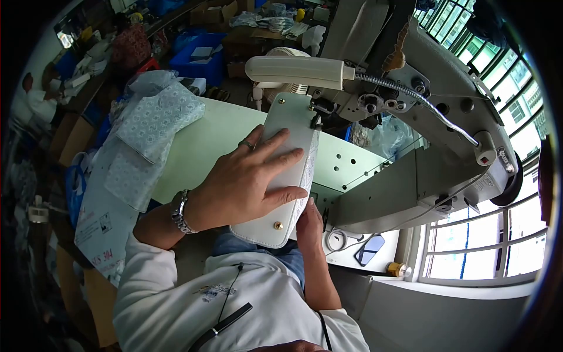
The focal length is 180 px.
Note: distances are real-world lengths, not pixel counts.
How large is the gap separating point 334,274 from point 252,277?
873 mm

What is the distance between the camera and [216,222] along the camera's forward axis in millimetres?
217

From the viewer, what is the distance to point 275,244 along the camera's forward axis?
24.8 cm

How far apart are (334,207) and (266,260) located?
1.140ft

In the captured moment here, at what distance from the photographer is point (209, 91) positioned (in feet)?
4.599

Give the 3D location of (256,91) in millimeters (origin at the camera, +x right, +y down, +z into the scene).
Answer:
(-107, -464, 848)

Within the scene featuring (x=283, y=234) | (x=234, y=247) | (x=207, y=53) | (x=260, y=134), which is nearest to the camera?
(x=283, y=234)

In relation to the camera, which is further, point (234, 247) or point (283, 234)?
point (234, 247)

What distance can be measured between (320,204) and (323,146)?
273 millimetres

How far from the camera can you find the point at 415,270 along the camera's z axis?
0.542m

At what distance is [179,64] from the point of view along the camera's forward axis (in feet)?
4.627

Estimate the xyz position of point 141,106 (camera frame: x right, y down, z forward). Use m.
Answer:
(-0.619, -0.339, 0.597)

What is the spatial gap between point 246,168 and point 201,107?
0.659 metres

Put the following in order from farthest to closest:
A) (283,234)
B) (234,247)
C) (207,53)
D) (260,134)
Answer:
(207,53) → (234,247) → (260,134) → (283,234)

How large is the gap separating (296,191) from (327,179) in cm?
56.4

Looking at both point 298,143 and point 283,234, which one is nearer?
point 283,234

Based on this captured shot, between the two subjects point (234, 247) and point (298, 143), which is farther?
point (234, 247)

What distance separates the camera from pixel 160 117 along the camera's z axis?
0.594 meters

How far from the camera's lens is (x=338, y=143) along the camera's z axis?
820mm

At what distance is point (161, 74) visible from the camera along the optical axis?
0.767 metres

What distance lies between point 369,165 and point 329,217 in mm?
347

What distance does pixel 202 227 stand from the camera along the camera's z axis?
0.718 feet

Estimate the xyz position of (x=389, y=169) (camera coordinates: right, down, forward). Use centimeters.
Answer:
(30.6, -3.2, 42.6)
